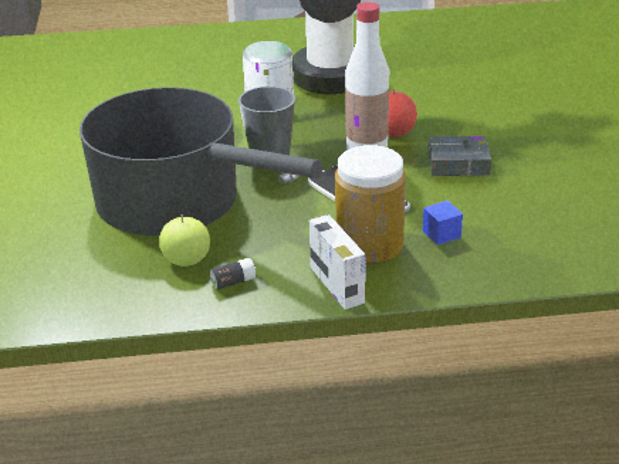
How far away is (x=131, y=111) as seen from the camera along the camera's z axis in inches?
55.97

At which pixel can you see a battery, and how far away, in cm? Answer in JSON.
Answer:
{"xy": [232, 274], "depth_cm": 121.4}

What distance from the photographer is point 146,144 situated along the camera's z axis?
1457 mm

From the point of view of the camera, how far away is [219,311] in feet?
3.90

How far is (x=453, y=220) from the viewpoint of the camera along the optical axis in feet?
4.20

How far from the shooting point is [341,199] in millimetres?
1221

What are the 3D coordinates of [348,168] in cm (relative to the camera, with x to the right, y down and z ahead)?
(4.6, -7.6, 120.5)

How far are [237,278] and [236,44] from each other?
2.324ft

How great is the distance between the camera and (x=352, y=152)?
1235mm

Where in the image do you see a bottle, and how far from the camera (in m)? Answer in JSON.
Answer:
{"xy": [366, 84], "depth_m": 1.373}

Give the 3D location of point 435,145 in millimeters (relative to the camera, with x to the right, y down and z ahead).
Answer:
(179, -124, 1445)

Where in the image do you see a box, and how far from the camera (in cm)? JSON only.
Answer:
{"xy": [337, 261], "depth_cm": 116.7}

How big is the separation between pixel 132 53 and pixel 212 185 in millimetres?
568

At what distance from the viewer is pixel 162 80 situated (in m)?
1.70

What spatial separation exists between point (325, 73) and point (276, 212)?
35.7cm

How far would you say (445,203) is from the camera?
1302 mm

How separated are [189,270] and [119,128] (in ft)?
0.91
